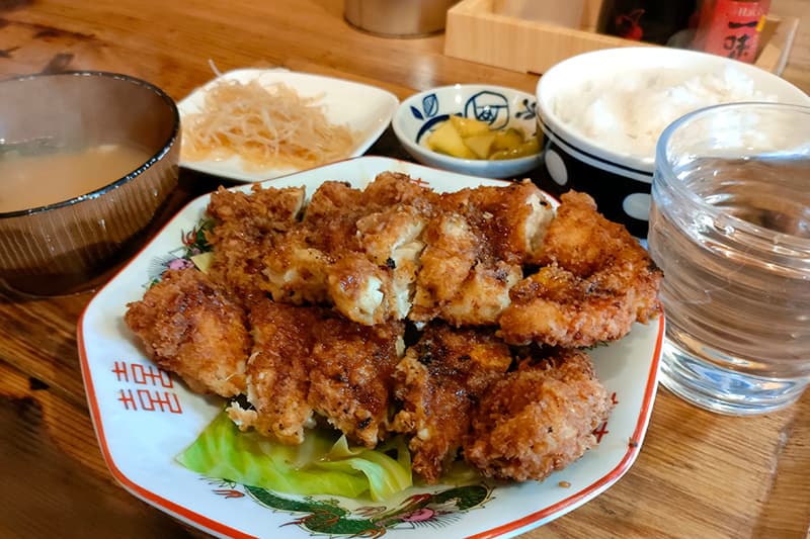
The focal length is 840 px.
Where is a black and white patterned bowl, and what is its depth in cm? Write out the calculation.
Pixel: (469, 107)
Opposite edges: (392, 120), (535, 129)
Size in pixels = sqrt((535 - 392)**2 + (129 - 120)**2) = 143 px
Actual size ~ 8.3 cm
Depth = focal length * actual size / size in pixels = 840 * 8.3 / 143 = 48.8 cm
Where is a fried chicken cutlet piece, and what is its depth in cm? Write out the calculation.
Pixel: (317, 372)
Opposite edges: (248, 370), (392, 378)
Size in pixels = sqrt((392 - 248)**2 + (378 - 370)**2) = 144 px
Actual size ~ 5.3 cm
Depth = focal length * actual size / size in pixels = 840 * 5.3 / 144 = 30.9 cm
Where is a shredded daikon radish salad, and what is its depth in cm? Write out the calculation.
Pixel: (263, 128)
Opposite edges: (184, 118), (354, 137)
Size in pixels = sqrt((354 - 184)**2 + (137 - 118)**2) = 171 px
Actual size ~ 10.1 cm
Depth = focal length * actual size / size in pixels = 840 * 10.1 / 171 = 49.6 cm
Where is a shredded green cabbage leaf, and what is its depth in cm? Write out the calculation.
Pixel: (301, 462)
Opposite edges: (179, 454), (410, 474)
Size in pixels = sqrt((410 - 179)**2 + (474 - 454)**2) = 232 px
Actual size ~ 8.6 cm
Depth = focal length * actual size / size in pixels = 840 * 8.6 / 232 = 31.1 cm
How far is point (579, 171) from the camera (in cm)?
40.2
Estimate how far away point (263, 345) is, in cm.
31.7
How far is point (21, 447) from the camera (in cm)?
32.7
